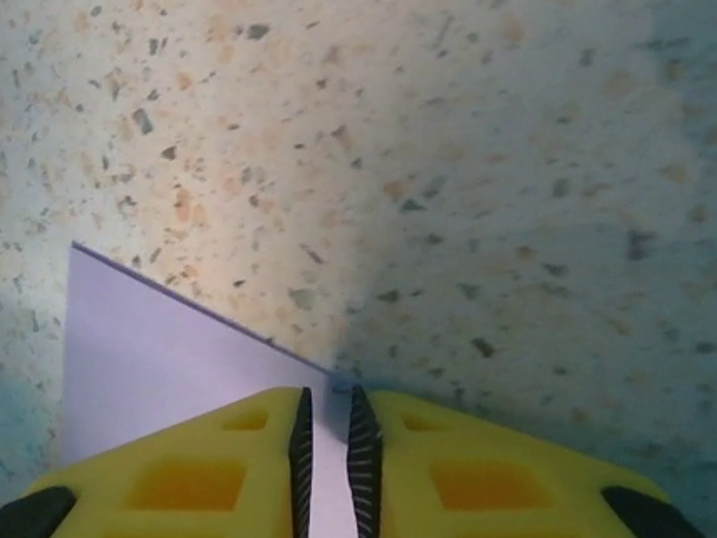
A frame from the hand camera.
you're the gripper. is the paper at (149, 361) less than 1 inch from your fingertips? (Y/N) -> N.
